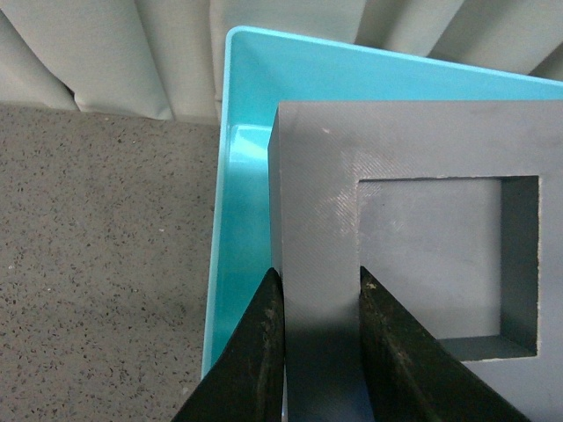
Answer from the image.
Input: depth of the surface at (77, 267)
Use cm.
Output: Somewhere near 25.9 cm.
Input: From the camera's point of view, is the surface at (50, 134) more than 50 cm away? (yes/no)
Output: no
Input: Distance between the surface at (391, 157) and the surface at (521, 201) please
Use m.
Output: Best guess: 0.044 m.
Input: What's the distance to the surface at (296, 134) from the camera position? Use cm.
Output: Approximately 8.7 cm.
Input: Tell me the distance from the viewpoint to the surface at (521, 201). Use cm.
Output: The depth is 10.1 cm.
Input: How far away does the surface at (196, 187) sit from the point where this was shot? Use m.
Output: Depth: 0.305 m.
